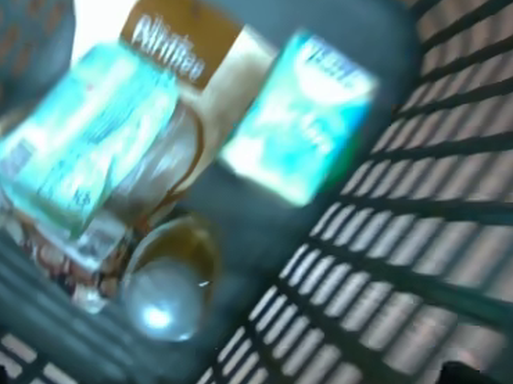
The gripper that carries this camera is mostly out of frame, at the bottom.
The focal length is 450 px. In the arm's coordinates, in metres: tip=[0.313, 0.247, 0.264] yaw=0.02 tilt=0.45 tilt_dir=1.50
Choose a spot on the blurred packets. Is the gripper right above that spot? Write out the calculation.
Blurred packets: at (82, 144)
Where the gripper would land: (203, 304)
Offset right in the image ≈ -0.071 m
Offset up in the image ≈ 0.077 m
Image right, in the arm's axes = (cos(yaw), sin(yaw)) = (cos(0.02), sin(0.02)) = (1.000, 0.020)
Image up, in the arm's axes = (-sin(yaw), cos(yaw)) = (-0.020, 1.000)
Move = offset right * image right + offset up * image up = -0.071 * (1.000, 0.020) + 0.077 * (-0.020, 1.000) = (-0.073, 0.076) m
Goal = tip + move = (0.313, 0.247) + (-0.073, 0.076) = (0.240, 0.323) m
Length of the move = sqrt((-0.073)^2 + 0.076^2) = 0.105 m
Lined up (within 0.02 m)? 0.105 >= 0.02, so no
